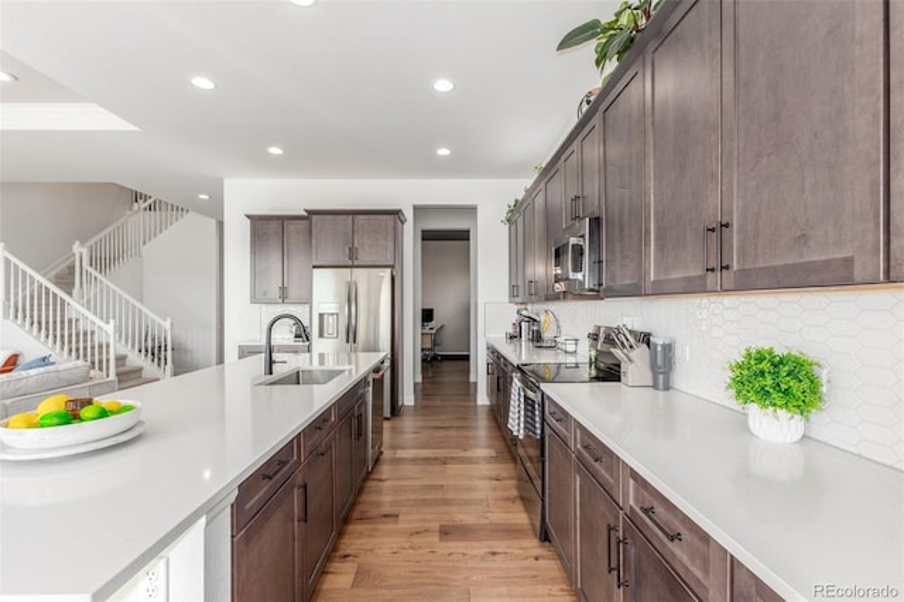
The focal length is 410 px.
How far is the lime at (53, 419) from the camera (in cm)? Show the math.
Edges: (38, 421), (72, 416)
Real size ≈ 9.7 cm
Size in pixels = √((72 - 38)² + (421 - 416)²) = 34 px
Distance = focal length · real size / size in pixels = 410 · 9.7 / 34 = 117.0 cm
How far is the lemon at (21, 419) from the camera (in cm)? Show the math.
Edges: (5, 422), (38, 419)
Real size ≈ 9.3 cm
Size in pixels = √((38 - 5)² + (422 - 419)²) = 33 px
Distance = focal length · real size / size in pixels = 410 · 9.3 / 33 = 115.5 cm
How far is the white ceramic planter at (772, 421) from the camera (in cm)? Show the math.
Edges: (746, 418), (804, 431)
Real size ≈ 18.0 cm
Size in pixels = √((804 - 746)² + (431 - 418)²) = 59 px
Distance = focal length · real size / size in pixels = 410 · 18.0 / 59 = 125.1 cm
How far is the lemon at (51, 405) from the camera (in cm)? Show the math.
Edges: (37, 405), (71, 398)
Real size ≈ 10.2 cm
Size in pixels = √((71 - 37)² + (405 - 398)²) = 35 px
Distance = focal length · real size / size in pixels = 410 · 10.2 / 35 = 119.5 cm
